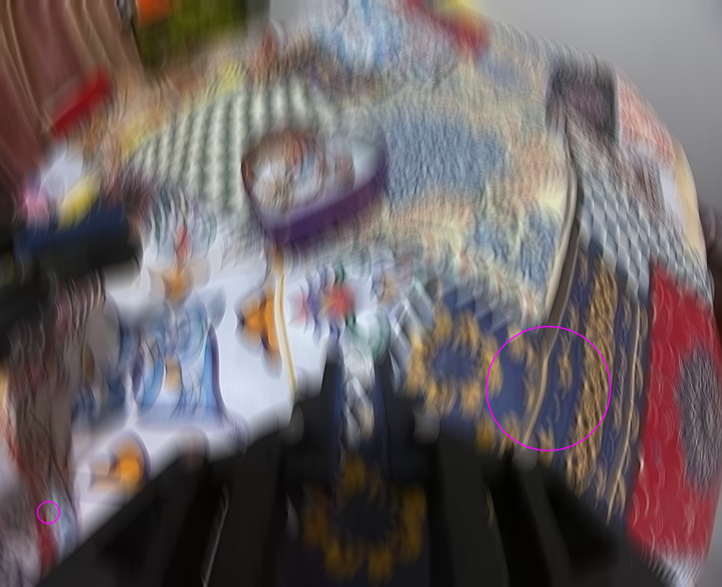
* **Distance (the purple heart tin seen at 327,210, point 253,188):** 5.2 cm.
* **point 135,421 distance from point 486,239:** 18.0 cm.
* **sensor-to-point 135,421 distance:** 9.7 cm.
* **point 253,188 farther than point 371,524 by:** 9.6 cm.
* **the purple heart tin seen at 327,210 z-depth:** 17.5 cm.
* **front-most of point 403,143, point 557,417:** Point 557,417.
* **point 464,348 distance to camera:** 12.9 cm.
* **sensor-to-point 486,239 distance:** 15.1 cm.
